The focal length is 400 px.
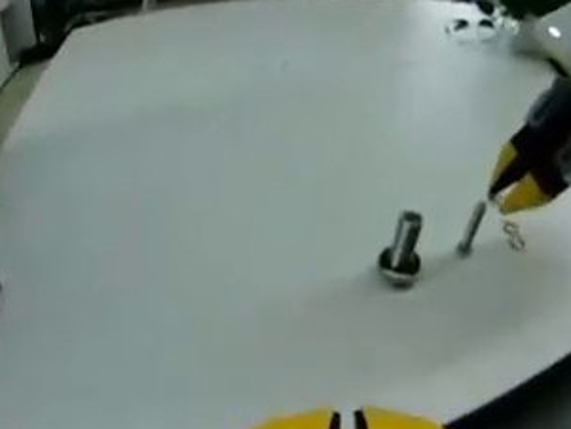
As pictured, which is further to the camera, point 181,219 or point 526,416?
point 181,219

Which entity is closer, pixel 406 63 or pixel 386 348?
pixel 386 348

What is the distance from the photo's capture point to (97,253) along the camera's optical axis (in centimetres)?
36.0

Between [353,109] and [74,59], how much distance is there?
0.653 metres

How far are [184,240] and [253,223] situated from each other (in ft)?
0.223

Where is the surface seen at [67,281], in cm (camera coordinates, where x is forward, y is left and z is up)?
(33.4, 20.7, -6.0)

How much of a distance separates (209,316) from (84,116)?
430 millimetres

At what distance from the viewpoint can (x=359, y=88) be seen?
612 mm

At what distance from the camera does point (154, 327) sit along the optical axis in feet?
0.992

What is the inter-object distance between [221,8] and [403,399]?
1.078 m

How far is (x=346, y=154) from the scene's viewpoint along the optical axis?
0.472m

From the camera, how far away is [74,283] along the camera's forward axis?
33.2cm

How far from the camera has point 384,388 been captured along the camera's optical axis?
0.860 feet

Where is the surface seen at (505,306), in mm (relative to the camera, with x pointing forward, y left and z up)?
(307, -191, -81)

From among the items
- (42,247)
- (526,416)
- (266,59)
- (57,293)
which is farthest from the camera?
(266,59)

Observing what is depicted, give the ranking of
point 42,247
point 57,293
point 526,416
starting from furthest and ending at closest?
point 42,247 > point 57,293 > point 526,416

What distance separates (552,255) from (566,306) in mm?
68

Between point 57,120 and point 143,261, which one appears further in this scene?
point 57,120

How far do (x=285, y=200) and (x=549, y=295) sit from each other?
0.280 m

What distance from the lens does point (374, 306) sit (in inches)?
12.39

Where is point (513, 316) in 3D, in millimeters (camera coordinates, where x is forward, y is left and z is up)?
(300, -196, -88)

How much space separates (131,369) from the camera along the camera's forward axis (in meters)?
0.274

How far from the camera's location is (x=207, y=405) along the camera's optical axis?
25.5 centimetres
